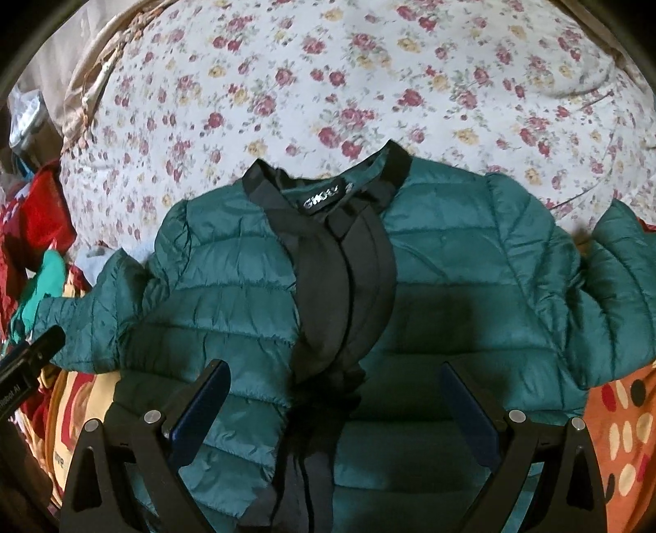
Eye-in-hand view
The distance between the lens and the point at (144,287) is 247 mm.
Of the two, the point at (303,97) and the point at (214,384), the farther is the point at (303,97).
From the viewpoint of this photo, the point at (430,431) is 134 mm away.
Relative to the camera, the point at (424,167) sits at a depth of 216 mm.
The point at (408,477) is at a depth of 116 mm.
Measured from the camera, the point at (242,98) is 243 mm away.
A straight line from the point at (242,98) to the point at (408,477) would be 416 mm long.
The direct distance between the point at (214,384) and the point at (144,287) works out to 240 mm.
